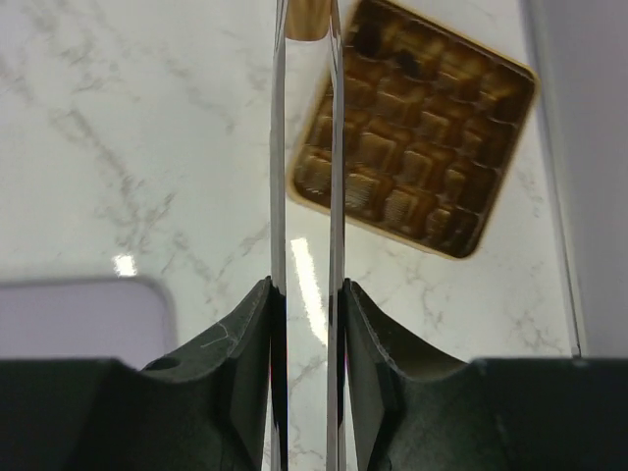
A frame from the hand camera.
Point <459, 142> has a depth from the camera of 13 in.
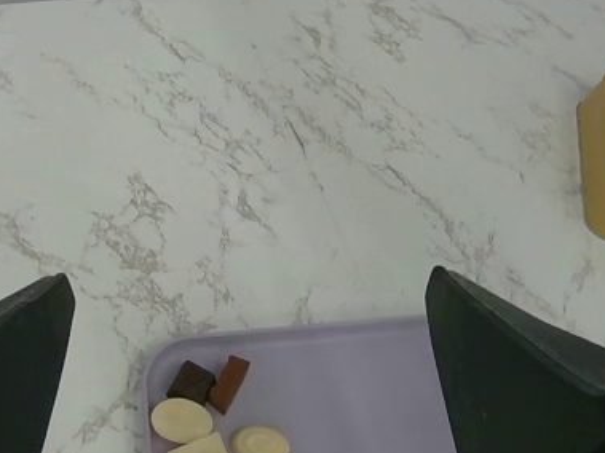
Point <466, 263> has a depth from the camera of 22 in.
